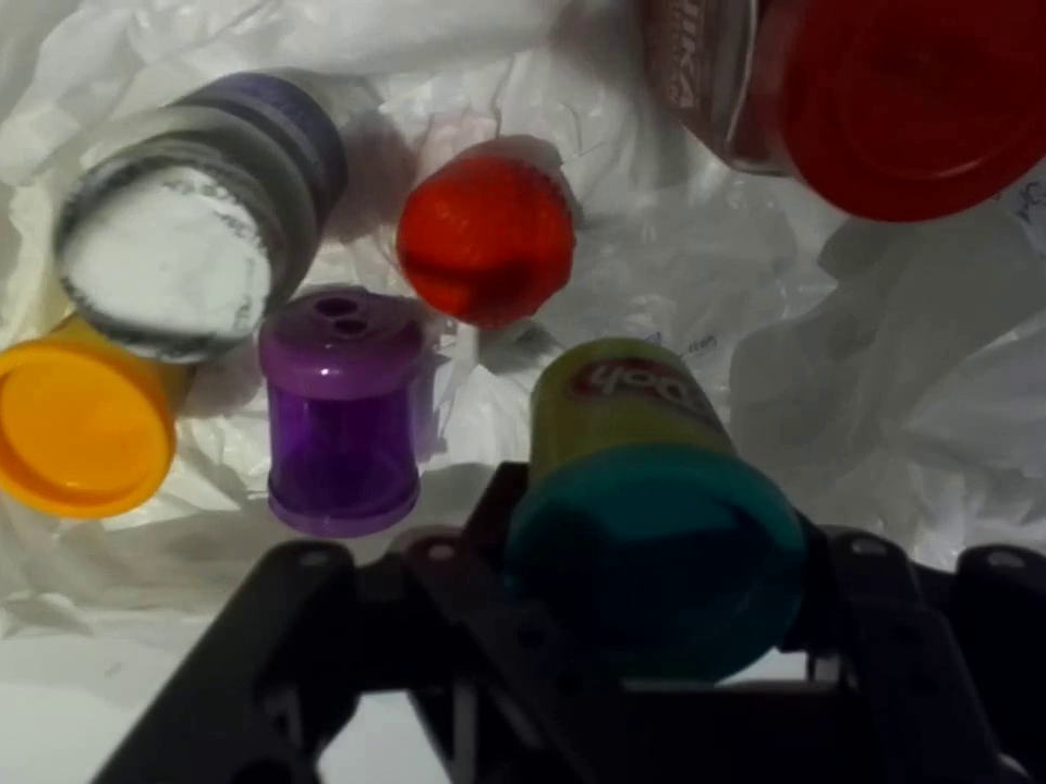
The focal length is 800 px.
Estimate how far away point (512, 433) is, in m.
0.26
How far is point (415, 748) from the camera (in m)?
0.35
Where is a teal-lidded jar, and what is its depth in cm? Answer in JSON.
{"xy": [656, 531], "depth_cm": 12.5}
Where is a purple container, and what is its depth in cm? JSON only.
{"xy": [341, 339], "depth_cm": 20.7}
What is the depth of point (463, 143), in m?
0.21
